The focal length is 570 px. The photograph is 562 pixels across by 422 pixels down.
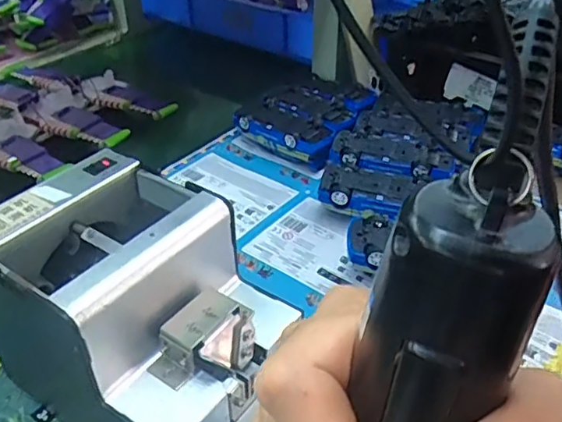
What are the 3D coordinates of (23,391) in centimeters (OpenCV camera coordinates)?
(-18.8, 13.2, 41.6)

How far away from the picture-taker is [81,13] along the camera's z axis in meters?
1.03

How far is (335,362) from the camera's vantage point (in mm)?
151

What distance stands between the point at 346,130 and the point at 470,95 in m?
0.19

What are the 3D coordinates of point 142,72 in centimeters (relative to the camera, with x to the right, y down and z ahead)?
(-28.4, -28.4, 116.5)

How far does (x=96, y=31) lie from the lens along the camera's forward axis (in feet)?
3.40

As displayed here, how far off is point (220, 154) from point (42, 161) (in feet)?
0.66

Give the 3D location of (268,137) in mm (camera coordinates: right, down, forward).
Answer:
(-14, -85, 659)

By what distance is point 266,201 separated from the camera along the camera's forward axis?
60.5 cm

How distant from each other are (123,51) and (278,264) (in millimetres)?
776

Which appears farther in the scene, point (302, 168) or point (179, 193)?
point (302, 168)

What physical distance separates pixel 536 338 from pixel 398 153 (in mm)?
239

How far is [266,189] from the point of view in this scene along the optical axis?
0.63 m

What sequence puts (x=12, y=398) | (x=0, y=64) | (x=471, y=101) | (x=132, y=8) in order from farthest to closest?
(x=132, y=8)
(x=0, y=64)
(x=471, y=101)
(x=12, y=398)

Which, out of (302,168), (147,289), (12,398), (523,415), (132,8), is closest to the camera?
(523,415)

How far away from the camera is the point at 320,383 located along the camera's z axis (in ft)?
0.48

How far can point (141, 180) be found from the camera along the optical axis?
0.40 meters

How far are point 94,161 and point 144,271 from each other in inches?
4.73

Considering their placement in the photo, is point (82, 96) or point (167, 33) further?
point (167, 33)

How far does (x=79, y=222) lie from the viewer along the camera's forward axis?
372 millimetres

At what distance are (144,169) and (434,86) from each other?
0.49 meters

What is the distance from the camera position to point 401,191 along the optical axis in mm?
548

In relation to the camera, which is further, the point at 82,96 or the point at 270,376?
the point at 82,96
